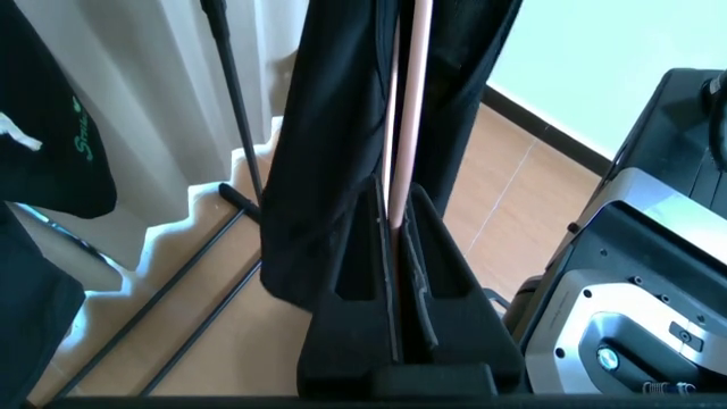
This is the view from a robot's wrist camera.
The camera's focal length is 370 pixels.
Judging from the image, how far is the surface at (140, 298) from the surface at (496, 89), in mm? 1492
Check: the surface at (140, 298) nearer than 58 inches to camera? yes
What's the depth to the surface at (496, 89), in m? 1.505
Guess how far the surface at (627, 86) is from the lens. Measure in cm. 118.3
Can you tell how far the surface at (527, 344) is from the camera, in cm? 31.1
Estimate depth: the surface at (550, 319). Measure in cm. 31.4
